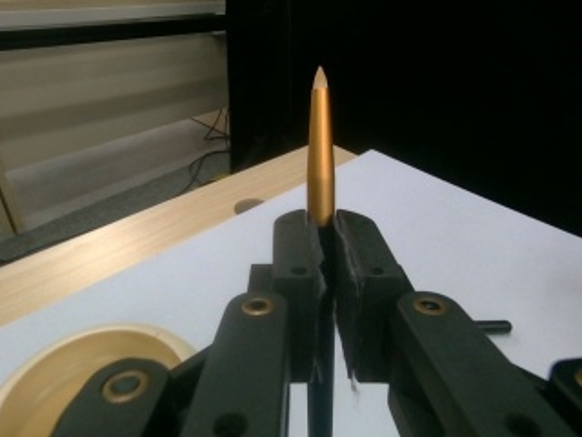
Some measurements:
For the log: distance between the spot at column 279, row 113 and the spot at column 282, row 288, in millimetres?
~1531 millimetres.

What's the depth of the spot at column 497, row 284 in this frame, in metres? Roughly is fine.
~0.41 metres.

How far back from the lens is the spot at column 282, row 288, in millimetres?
~76 millimetres.

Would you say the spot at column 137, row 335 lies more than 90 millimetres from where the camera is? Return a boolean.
True

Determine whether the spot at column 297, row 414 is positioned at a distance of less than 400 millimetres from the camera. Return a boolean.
True

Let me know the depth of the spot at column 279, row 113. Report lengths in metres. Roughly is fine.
~1.55 metres.

